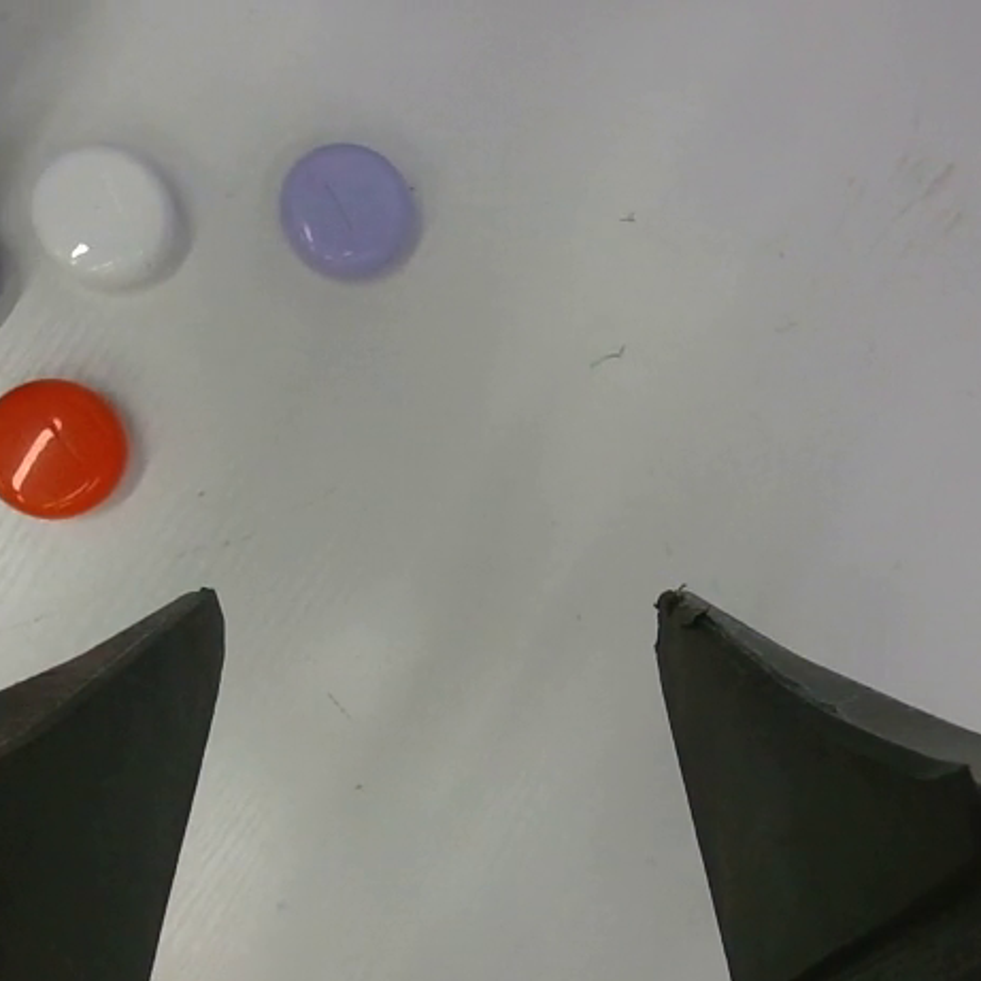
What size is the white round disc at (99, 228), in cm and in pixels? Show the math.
True size ≈ 4.5 cm
Opposite edges: (69, 268), (146, 166)
Size in the image = √((146 − 69)² + (268 − 166)²) = 128 px
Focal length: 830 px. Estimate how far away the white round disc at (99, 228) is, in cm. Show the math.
Distance from the camera = focal length × true size ÷ size in the image = 830 × 4.5 ÷ 128 = 29.2 cm
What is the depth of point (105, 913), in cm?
9.8
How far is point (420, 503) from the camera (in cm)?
32.7
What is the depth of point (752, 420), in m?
0.35
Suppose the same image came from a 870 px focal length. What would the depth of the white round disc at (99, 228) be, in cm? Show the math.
Distance from the camera = focal length × true size ÷ size in the image = 870 × 4.5 ÷ 128 = 30.6 cm
